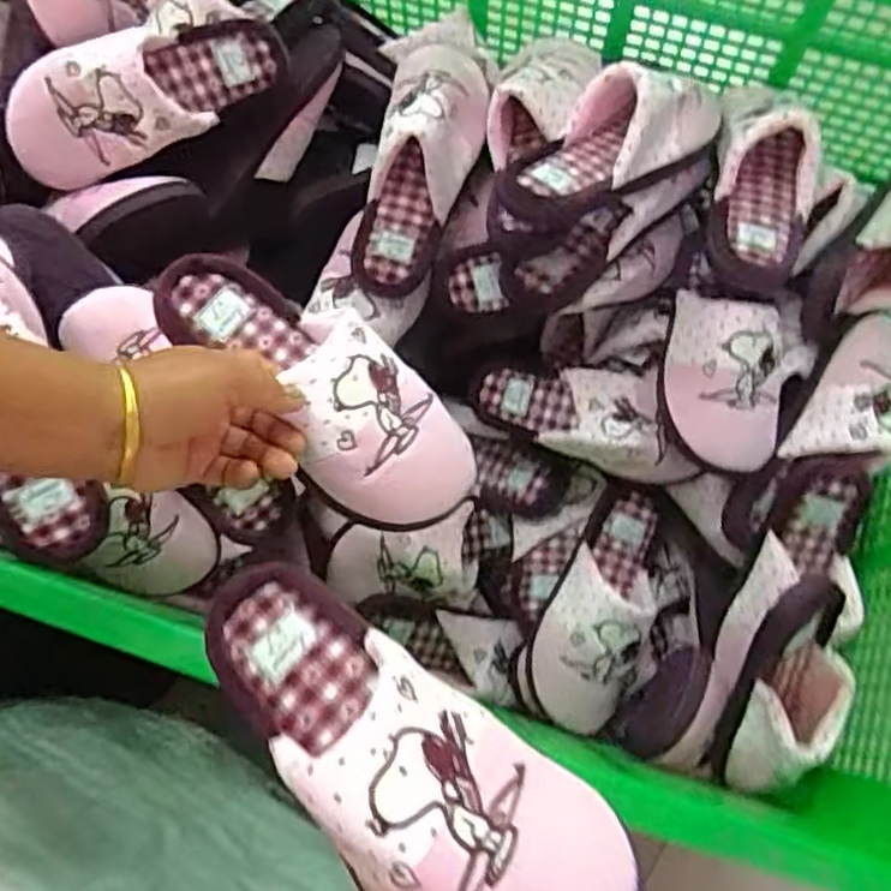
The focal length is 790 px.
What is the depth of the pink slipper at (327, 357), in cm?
51.9
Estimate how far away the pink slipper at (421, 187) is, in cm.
74.0
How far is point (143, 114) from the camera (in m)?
0.644
